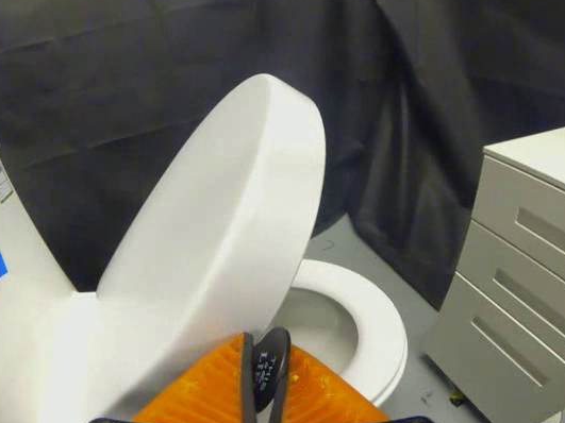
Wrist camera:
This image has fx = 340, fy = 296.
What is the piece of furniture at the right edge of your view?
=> It is a light-coloured cabinet with drawers.
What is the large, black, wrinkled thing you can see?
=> It is a black cloth hung up like a curtain.
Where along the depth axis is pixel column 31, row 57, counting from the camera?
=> Roughly 0.747 m.
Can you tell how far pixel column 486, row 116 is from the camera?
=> Roughly 0.880 m.
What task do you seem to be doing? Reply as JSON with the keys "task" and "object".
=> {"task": "raising or lowering the lid", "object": "toilet"}
